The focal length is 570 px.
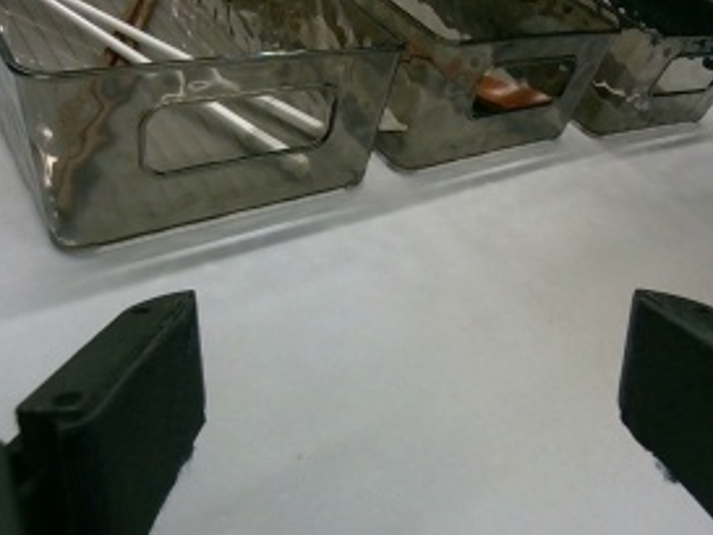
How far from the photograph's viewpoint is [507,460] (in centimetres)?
20.2

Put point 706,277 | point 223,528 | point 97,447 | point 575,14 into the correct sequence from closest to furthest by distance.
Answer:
point 97,447 → point 223,528 → point 706,277 → point 575,14

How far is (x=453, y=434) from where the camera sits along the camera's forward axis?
8.07 inches

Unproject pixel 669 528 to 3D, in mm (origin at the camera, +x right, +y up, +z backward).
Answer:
(112, -94, -197)

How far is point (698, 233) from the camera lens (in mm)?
345

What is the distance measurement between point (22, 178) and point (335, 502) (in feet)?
0.625

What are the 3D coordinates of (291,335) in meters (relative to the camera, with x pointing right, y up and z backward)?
(-0.025, -0.026, -0.220)

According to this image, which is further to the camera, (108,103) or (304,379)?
(304,379)

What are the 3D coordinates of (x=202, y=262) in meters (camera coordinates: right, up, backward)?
(-0.064, 0.002, -0.237)

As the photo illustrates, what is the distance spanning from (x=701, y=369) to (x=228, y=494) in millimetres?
138

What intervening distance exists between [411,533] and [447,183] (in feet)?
0.646

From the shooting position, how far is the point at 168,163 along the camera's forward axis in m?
0.273

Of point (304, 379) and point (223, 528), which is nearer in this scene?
point (223, 528)

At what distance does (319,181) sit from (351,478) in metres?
0.145

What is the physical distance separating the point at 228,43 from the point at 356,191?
155 mm

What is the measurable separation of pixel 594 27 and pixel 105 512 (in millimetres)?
380

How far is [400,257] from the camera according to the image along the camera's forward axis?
267 mm

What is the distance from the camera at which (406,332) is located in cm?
23.5

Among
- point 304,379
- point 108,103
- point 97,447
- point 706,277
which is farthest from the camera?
point 706,277

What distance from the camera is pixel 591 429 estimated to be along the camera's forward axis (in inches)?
8.67

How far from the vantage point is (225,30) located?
1.239 feet

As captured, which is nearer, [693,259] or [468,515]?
[468,515]

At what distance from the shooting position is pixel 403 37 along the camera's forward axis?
252 mm
